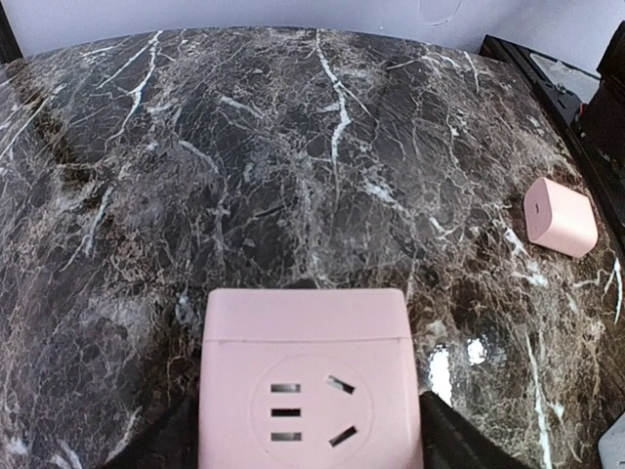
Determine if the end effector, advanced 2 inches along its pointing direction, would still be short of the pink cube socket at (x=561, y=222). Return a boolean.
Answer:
True
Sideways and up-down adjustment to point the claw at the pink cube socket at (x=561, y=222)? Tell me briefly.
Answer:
Shift it 5.8 inches right and 1.2 inches up.
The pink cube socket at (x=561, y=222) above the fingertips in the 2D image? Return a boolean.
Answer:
True.
